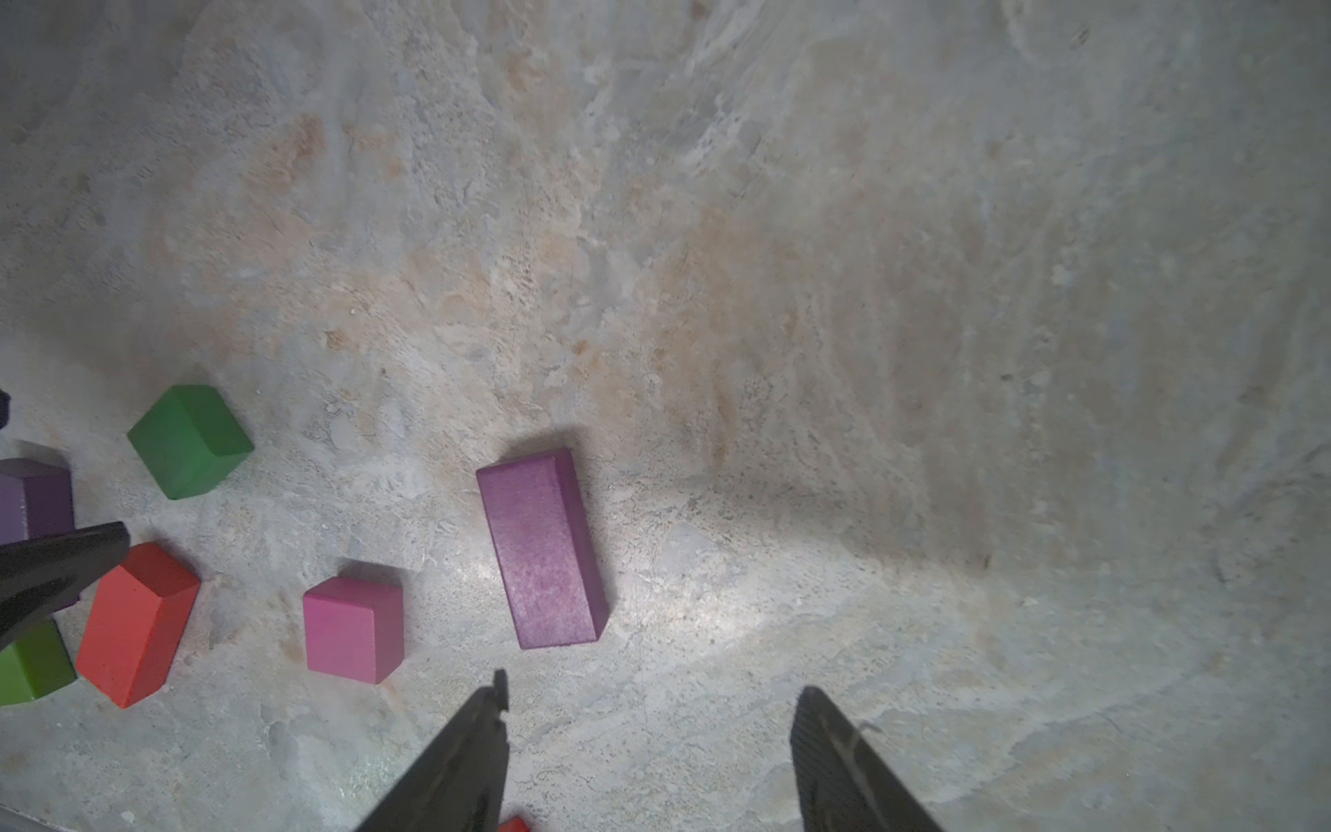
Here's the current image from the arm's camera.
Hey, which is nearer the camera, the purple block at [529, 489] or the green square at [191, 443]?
Closer: the purple block
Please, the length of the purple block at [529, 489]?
I'd guess 2.3 inches.
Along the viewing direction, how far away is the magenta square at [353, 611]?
Estimated at 6.7 inches.
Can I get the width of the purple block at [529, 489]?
Maybe 1.2 inches.
